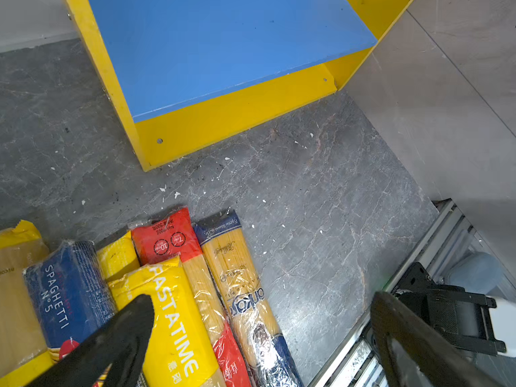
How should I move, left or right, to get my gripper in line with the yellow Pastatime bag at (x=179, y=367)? Left.
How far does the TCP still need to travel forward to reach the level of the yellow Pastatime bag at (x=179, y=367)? 8.5 cm.
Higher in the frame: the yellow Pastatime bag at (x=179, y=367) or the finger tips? The finger tips.
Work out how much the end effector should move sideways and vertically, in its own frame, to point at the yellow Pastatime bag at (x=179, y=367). Left 9.7 cm and down 21.6 cm.
